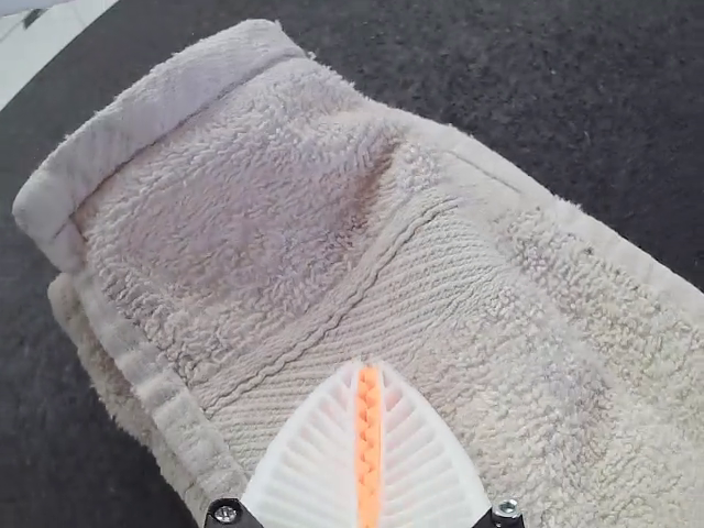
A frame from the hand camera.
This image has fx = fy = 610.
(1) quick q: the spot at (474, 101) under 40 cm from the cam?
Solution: yep
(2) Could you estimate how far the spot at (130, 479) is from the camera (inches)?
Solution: approx. 6.1 in
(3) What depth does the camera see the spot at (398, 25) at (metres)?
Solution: approx. 0.215 m
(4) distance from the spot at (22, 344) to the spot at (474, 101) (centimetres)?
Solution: approx. 18.5 cm
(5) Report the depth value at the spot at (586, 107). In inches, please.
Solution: approx. 6.6 in
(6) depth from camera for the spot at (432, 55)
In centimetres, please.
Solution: approx. 19.9 cm
